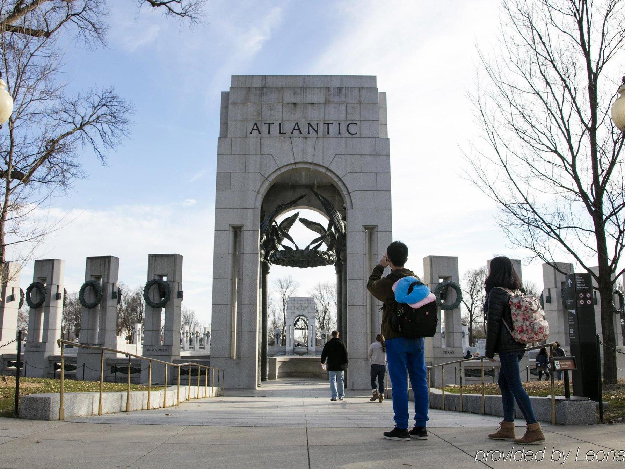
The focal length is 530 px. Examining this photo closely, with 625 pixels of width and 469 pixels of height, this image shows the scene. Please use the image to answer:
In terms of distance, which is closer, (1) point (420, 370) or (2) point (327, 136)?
(1) point (420, 370)

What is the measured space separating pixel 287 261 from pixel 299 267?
0.46m

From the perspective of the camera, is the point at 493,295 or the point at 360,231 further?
the point at 360,231

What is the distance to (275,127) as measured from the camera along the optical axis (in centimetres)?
1662

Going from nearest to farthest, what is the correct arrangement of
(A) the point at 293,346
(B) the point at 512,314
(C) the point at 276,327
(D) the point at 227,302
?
(B) the point at 512,314 → (D) the point at 227,302 → (A) the point at 293,346 → (C) the point at 276,327

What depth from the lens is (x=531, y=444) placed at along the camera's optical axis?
4760 mm

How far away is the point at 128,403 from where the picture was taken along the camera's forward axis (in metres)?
7.71

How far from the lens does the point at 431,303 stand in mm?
4962

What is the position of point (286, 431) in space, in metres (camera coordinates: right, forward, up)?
(-0.27, 5.47, -2.04)

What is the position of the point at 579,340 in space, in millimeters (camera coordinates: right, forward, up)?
(3771, 7442, -1492)

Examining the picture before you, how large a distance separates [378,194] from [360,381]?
5.59 meters

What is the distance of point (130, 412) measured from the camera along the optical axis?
7666 mm

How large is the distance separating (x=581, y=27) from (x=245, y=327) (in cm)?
1130

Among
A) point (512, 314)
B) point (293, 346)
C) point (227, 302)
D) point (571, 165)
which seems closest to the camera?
point (512, 314)

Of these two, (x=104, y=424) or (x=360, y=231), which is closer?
(x=104, y=424)

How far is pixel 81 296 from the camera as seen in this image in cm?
2069

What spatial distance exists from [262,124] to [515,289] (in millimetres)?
12676

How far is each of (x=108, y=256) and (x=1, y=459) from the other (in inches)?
726

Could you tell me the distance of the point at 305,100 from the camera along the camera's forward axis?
1680cm

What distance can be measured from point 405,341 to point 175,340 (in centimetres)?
1543

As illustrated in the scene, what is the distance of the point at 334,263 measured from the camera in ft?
60.3

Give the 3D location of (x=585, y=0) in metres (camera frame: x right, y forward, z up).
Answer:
(5.77, 11.12, 4.93)

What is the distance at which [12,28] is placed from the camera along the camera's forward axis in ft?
34.0
